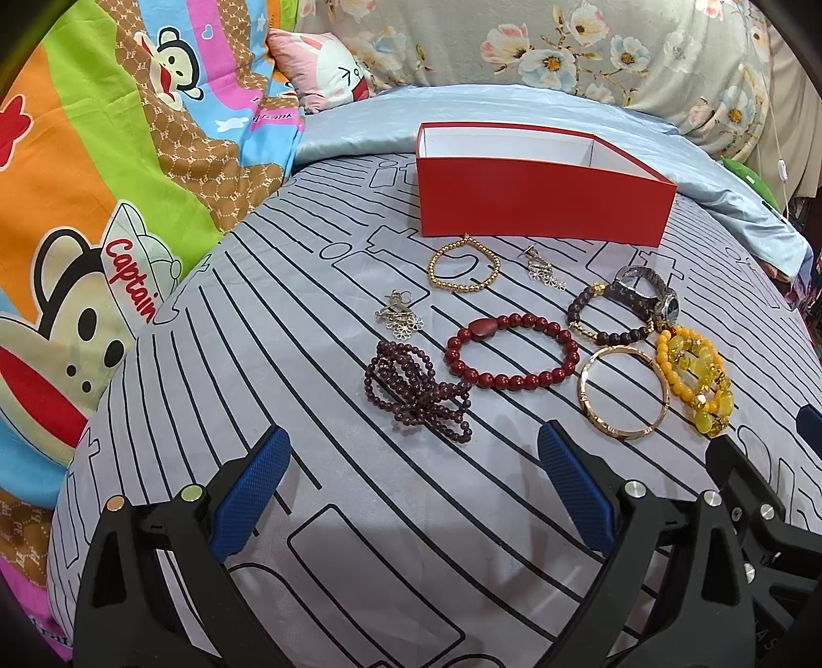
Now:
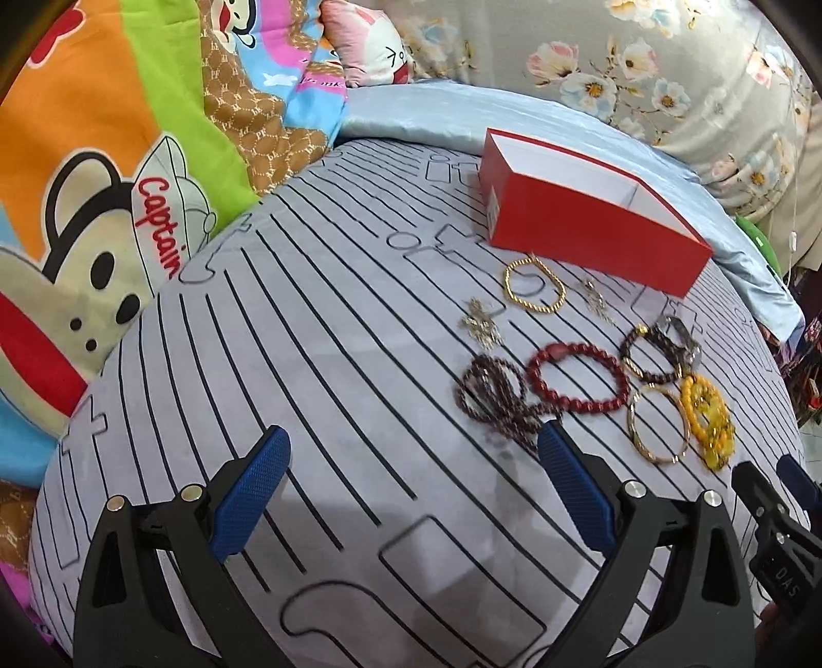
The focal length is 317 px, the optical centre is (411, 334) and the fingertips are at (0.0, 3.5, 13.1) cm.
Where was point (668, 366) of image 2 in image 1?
[637, 322]
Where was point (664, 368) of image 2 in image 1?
[631, 325]
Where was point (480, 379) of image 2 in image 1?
[387, 368]
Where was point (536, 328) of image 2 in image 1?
[463, 308]
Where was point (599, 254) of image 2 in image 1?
[547, 219]
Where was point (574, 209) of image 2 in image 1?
[506, 178]
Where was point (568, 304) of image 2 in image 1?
[505, 277]
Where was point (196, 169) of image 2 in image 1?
[155, 226]
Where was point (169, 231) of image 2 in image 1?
[140, 283]
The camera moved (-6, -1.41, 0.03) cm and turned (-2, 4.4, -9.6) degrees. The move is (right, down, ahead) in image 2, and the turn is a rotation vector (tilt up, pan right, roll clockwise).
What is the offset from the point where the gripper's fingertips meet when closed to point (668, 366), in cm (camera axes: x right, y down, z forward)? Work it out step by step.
Match in image 1: (637, 322)
Lens distortion: too large to triangulate
Depth ≈ 18.0 cm
Right of the camera ≈ 19.5 cm
Down from the camera ≈ 2.4 cm
From the fingertips = (right, down, depth) − fingertips = (19.5, 2.4, 18.0) − (0.0, 3.5, 13.1) = (19.5, -1.1, 4.9) cm
Would closing now pinch that exact spot? no
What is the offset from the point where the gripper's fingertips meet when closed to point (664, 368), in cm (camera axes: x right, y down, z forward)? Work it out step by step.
Match in image 1: (631, 325)
Lens distortion: too large to triangulate
Depth ≈ 17.7 cm
Right of the camera ≈ 18.7 cm
Down from the camera ≈ 2.6 cm
From the fingertips = (right, down, depth) − fingertips = (18.7, 2.6, 17.7) − (0.0, 3.5, 13.1) = (18.7, -0.9, 4.6) cm
Would closing now pinch that exact spot? no
